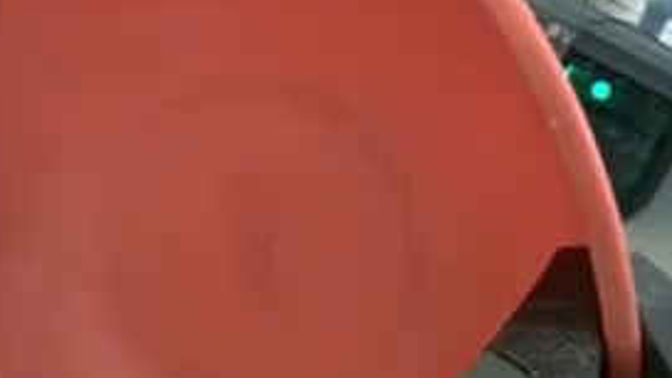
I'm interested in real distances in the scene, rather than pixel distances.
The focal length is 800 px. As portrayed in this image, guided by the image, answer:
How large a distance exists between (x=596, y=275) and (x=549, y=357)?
1.4 cm

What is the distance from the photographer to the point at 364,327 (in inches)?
5.84

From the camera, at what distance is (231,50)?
14.8 cm

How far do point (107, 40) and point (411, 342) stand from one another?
0.245 feet

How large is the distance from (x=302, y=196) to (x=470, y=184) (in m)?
0.035

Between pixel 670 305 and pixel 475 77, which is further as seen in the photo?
pixel 475 77

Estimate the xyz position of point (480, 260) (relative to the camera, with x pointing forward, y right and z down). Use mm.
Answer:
(129, 23, 12)

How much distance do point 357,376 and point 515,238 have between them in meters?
0.044

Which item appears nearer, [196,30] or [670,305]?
[670,305]

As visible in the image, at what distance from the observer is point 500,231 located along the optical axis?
0.124 meters

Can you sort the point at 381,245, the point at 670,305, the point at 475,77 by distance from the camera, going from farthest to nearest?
the point at 381,245 → the point at 475,77 → the point at 670,305

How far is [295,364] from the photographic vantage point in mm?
155

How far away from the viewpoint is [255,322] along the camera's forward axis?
0.158m

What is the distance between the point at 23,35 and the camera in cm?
15.2

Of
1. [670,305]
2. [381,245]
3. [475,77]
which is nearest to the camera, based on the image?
[670,305]

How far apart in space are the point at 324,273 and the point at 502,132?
0.047 metres

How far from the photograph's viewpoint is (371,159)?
143mm

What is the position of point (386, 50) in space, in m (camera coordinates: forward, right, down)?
(0.132, 0.008, -0.022)

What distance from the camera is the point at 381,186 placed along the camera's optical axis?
0.471 ft

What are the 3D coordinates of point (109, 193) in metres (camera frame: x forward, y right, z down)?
(0.161, -0.040, 0.001)

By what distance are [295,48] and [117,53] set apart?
0.032 m

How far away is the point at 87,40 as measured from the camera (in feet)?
0.499

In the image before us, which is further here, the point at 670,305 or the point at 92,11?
the point at 92,11
